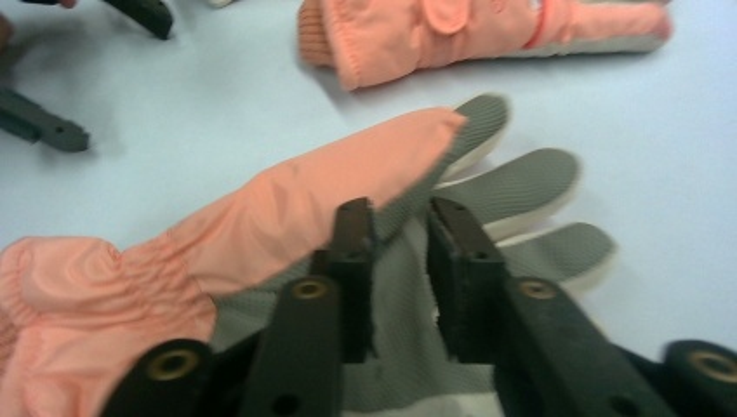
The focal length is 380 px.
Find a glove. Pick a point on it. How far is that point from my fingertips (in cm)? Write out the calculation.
Where the fingertips would meet: at (397, 230), depth ≈ 11.2 cm
Glove: at (379, 39), depth ≈ 18.4 cm
Forward = object depth - fingertip depth = 18.4 - 11.2 = 7.2 cm
Right of the fingertips ≈ -0.3 cm
Down from the fingertips ≈ -8.9 cm
Straight-line distance = √(forward² + right² + down²) = √(7.2² + (-0.3)² + (-8.9)²) = 11.5 cm
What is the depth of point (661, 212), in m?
0.17
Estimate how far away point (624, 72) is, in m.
0.21
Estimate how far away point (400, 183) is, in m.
0.12
